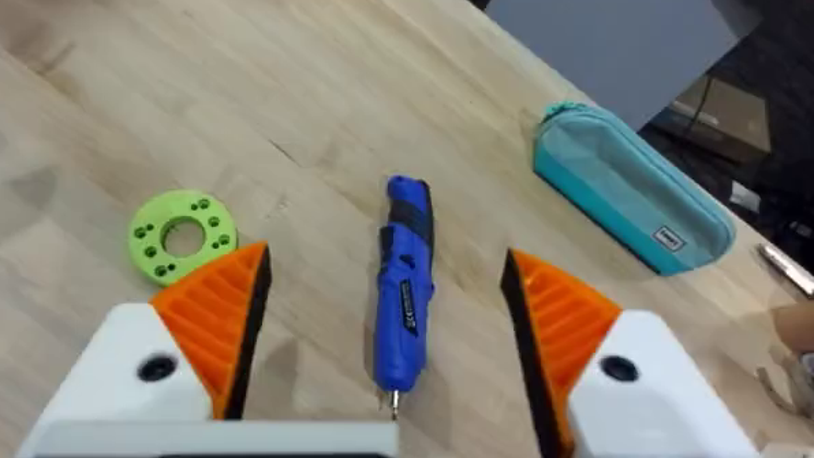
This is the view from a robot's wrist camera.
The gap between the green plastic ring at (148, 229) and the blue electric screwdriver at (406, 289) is 12 cm.
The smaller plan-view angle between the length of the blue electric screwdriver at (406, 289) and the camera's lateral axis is 88°.
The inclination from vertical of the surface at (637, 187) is 15°.
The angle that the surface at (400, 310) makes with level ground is 22°.
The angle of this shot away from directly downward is 25°.
